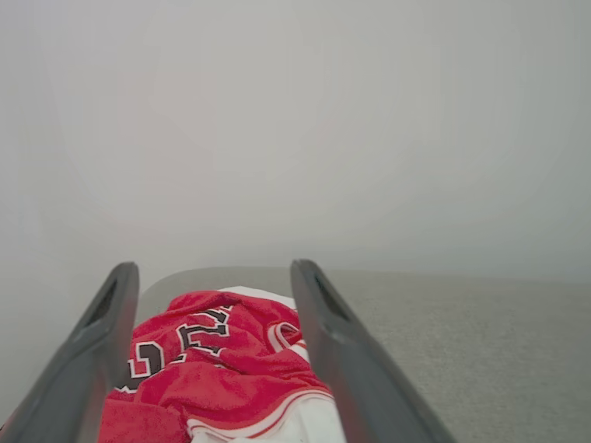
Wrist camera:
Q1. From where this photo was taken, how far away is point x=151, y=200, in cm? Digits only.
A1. 61.7

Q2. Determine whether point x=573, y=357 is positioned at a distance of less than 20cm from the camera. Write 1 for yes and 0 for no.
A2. 0

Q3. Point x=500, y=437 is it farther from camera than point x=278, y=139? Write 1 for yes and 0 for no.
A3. 0

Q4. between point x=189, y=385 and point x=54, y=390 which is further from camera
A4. point x=189, y=385

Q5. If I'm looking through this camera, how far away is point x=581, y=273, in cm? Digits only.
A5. 62.3

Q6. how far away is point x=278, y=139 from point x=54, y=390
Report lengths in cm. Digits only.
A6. 52.5

